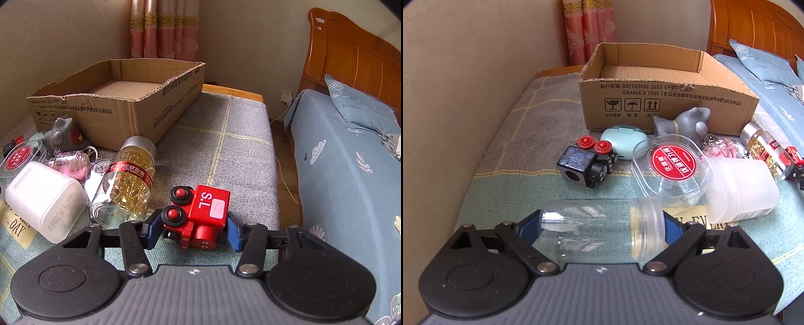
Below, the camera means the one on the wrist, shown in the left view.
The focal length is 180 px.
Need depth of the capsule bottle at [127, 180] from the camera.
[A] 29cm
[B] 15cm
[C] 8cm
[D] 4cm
B
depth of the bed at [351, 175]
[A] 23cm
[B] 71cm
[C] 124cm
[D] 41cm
D
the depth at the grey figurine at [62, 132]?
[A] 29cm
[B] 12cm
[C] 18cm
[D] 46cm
C
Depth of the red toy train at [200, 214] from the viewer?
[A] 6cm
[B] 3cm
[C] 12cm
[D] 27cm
C
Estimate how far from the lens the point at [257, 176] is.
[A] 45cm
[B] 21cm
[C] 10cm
B
